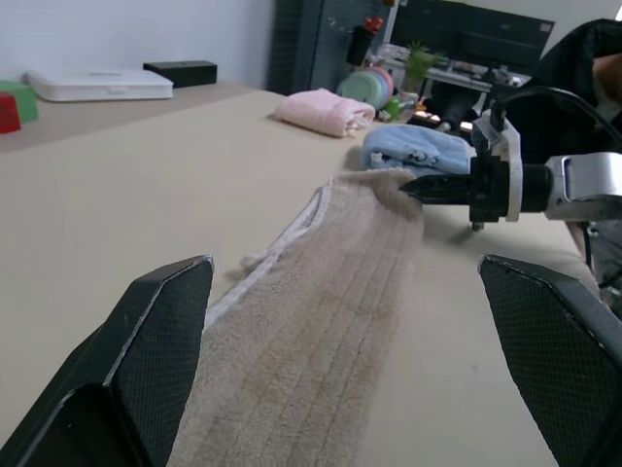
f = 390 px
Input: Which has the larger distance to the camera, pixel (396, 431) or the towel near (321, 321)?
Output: towel near (321, 321)
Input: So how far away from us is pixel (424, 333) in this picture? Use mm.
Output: 261
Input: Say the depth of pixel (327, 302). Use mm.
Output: 267
